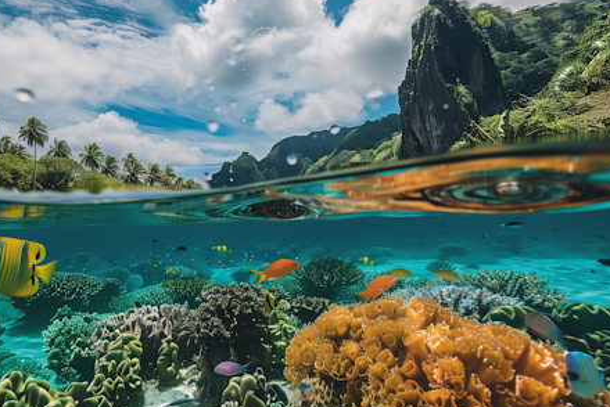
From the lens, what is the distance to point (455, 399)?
3024 mm

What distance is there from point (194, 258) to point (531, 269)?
23.0m

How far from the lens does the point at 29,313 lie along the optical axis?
28.5 ft

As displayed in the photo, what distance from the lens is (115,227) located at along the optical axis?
778 inches

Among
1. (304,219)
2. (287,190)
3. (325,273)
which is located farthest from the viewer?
(304,219)

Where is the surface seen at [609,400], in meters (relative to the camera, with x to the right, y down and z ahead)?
(2.84, 1.93, 3.57)

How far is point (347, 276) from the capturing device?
1168 cm

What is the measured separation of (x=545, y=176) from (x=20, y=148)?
89.5 m

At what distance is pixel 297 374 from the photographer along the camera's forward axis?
3960 millimetres

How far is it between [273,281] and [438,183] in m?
7.89

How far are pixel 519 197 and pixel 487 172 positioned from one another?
308cm

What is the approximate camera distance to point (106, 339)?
19.2ft

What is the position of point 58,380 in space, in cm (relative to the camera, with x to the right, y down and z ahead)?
(-529, 381, 572)

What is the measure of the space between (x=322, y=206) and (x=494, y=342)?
26.7 feet

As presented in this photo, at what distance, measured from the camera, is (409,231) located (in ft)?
179

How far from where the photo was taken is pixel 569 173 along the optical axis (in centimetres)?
705

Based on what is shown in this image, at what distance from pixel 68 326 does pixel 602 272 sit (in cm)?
2404

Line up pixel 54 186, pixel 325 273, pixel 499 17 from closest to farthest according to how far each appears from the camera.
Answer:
pixel 325 273 → pixel 54 186 → pixel 499 17

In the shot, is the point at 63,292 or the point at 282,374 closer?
the point at 282,374

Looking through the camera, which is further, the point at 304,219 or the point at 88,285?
the point at 304,219

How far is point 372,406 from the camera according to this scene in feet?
10.9

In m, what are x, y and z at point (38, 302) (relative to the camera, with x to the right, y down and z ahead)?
(-8.72, 3.25, 8.63)

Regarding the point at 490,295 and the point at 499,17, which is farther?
the point at 499,17
